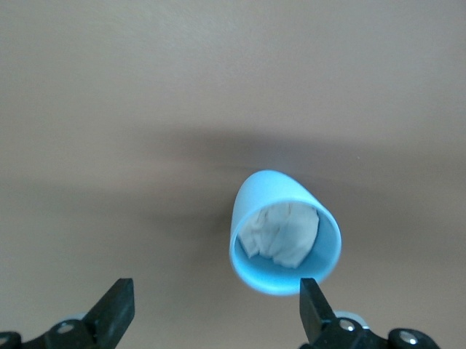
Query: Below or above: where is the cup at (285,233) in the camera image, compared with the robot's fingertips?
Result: Above
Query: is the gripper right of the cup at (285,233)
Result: Nope
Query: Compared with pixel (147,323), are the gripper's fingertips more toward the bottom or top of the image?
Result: Top
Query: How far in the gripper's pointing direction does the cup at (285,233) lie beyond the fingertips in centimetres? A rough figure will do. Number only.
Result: 8
